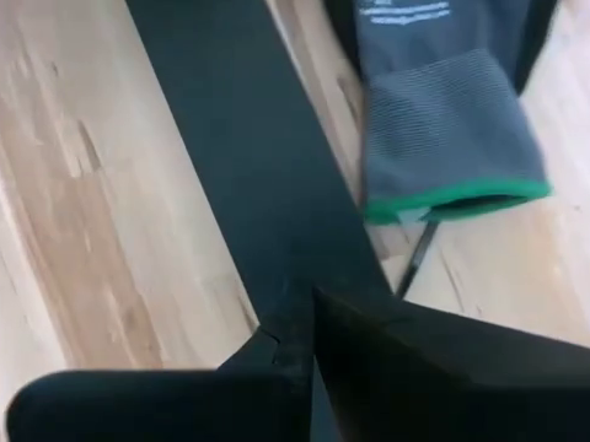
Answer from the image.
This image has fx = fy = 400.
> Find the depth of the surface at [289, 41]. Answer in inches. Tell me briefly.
Roughly 8.1 inches.
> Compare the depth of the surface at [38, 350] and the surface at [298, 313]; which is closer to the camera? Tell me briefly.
That's the surface at [298, 313].
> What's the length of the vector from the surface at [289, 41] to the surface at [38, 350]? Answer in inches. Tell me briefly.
~8.3 inches
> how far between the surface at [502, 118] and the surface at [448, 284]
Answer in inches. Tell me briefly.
Approximately 3.2 inches.
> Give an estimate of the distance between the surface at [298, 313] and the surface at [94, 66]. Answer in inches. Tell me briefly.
They're about 7.7 inches apart.
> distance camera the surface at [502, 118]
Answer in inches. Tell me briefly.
It's 7.0 inches away.
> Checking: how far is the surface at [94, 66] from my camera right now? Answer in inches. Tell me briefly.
About 8.2 inches.
